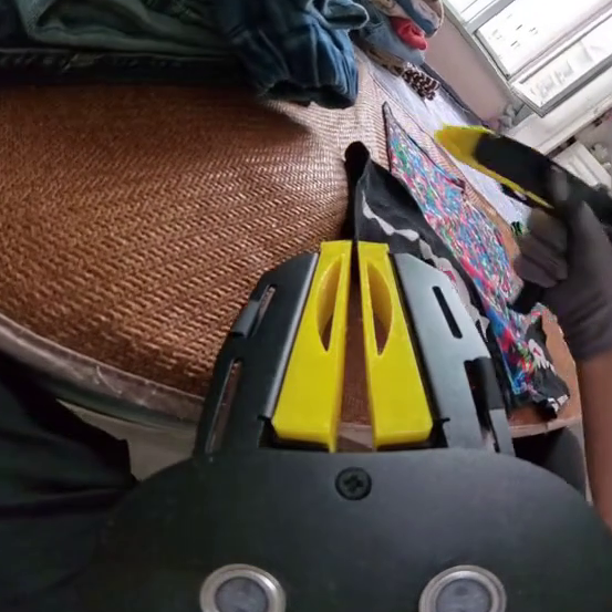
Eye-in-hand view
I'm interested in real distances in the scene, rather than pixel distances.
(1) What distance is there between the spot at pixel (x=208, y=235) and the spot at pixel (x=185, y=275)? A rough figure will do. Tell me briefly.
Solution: About 0.04 meters.
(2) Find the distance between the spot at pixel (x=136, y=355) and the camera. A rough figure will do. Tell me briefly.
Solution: I'd estimate 0.17 meters.
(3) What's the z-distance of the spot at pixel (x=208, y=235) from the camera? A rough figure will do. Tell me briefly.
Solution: Approximately 0.21 meters.
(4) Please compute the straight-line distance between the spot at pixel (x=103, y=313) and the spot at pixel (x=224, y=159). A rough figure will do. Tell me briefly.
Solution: I get 0.15 meters.
